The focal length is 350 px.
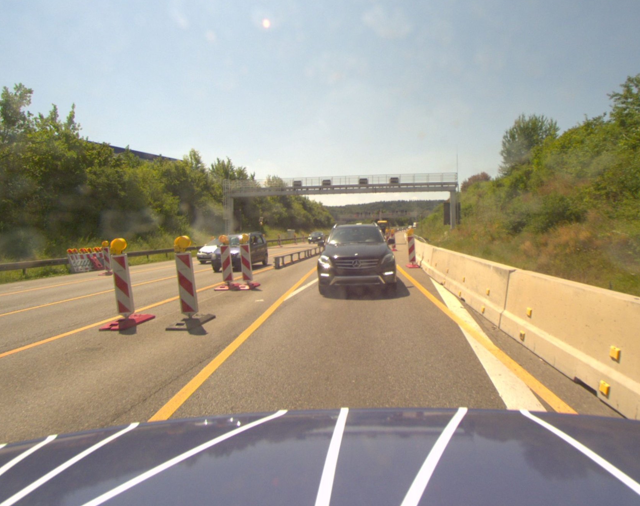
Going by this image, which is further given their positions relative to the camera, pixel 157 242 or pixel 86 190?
pixel 157 242

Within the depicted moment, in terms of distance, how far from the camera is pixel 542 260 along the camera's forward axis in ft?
38.6

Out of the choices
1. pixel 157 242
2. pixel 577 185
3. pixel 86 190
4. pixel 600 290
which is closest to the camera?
pixel 600 290

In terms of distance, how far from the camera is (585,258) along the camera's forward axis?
10379mm

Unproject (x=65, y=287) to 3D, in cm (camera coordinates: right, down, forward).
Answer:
(-929, 122, 1375)

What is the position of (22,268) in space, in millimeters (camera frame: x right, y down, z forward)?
(-12985, 640, 16501)

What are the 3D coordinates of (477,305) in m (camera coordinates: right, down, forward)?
(2.89, 0.93, 6.20)

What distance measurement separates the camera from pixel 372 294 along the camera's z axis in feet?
29.5

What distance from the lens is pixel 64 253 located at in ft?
71.7

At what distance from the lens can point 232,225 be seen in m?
42.1

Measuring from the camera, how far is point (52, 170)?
27754 mm

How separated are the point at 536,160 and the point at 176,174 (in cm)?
3899

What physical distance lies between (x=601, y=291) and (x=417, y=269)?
6209 mm

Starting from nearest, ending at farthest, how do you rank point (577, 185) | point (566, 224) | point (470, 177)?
point (566, 224), point (577, 185), point (470, 177)

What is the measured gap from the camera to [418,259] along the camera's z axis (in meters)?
14.9

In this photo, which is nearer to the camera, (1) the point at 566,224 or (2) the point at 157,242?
(1) the point at 566,224

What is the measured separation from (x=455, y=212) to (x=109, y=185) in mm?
31943

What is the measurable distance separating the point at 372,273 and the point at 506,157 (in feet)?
115

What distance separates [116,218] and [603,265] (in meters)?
31.8

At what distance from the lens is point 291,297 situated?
30.4 feet

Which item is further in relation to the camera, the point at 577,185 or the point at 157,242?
the point at 157,242

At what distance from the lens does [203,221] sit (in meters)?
42.6

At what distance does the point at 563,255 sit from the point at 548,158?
77.6 ft
